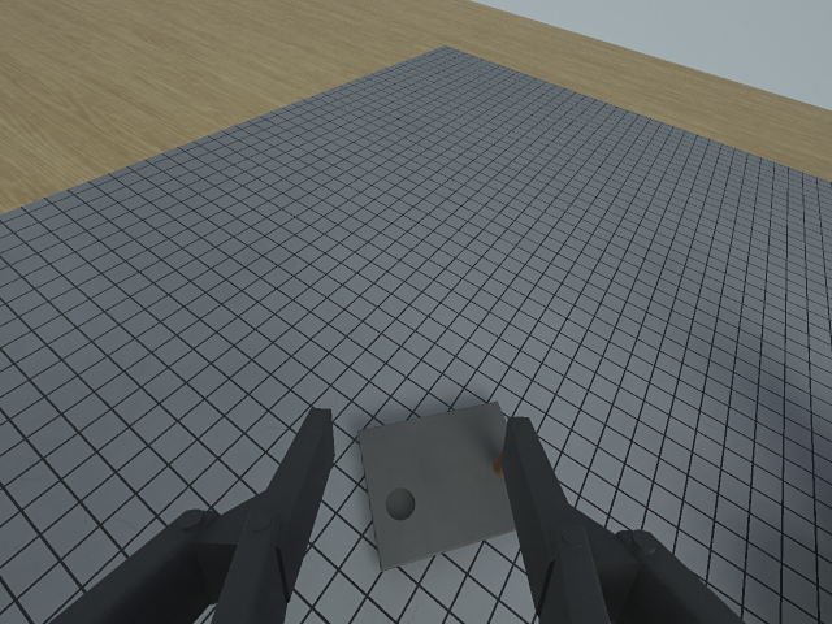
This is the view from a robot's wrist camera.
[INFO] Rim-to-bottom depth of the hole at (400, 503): 0.2 inches
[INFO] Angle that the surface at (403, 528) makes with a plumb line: 90 deg
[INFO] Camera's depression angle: 51 deg
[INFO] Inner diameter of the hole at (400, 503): 0.6 inches
